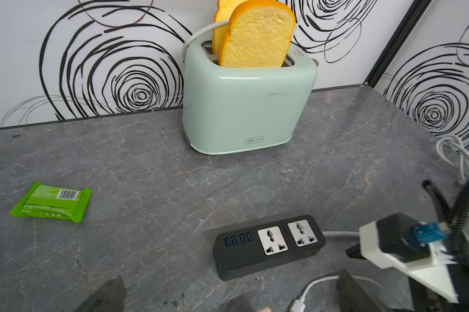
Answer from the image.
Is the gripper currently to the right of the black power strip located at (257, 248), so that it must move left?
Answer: Nope
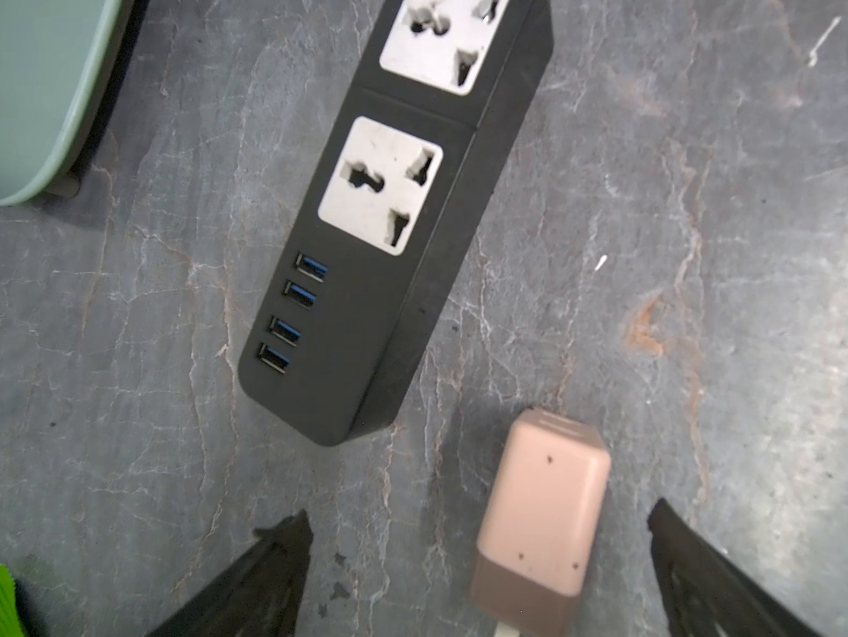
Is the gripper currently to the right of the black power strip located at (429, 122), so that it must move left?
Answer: Yep
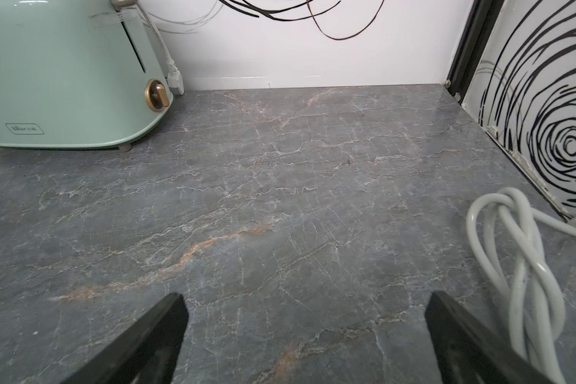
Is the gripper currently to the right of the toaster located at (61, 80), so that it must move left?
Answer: Yep
